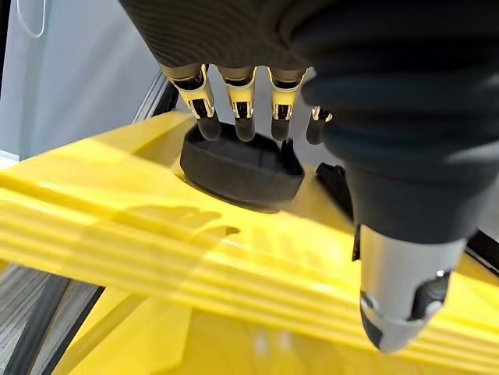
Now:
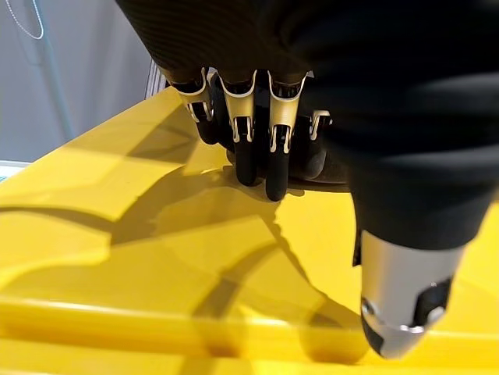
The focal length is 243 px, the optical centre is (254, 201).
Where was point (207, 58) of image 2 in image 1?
on the gripper
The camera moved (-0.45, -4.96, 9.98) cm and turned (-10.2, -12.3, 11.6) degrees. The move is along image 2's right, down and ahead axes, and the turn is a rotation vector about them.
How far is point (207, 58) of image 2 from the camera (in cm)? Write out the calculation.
Match in image 1: it moves with the camera, so can't triangulate
Depth by eye ~ 8.6 cm
